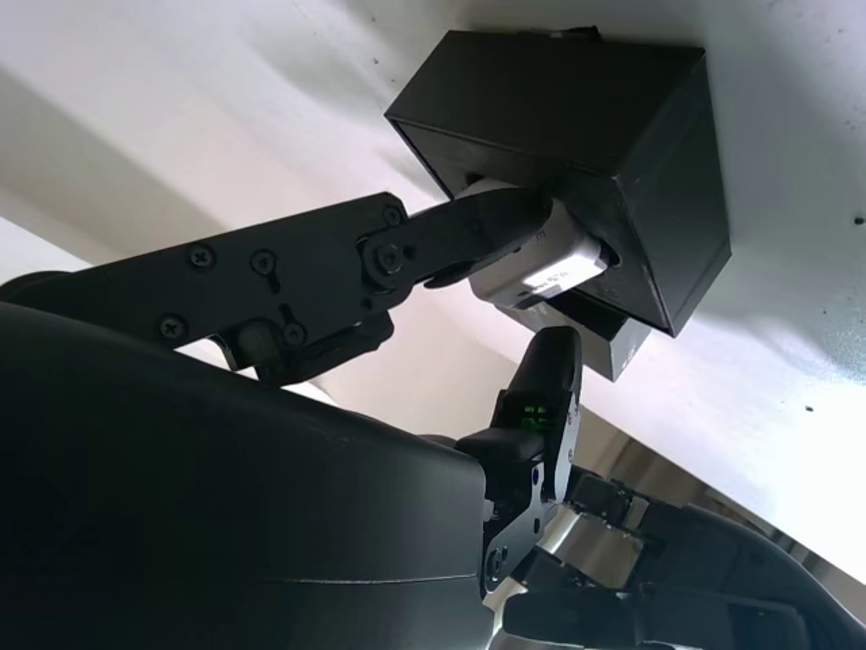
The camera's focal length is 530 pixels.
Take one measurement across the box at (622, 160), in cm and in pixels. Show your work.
True span ≈ 11.4 cm
Endpoints: (457, 31), (729, 243)
Span in the image = √((729 − 457)² + (243 − 31)²) = 345 px
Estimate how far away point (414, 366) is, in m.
1.231
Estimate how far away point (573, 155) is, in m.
0.127
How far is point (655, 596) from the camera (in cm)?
24.0
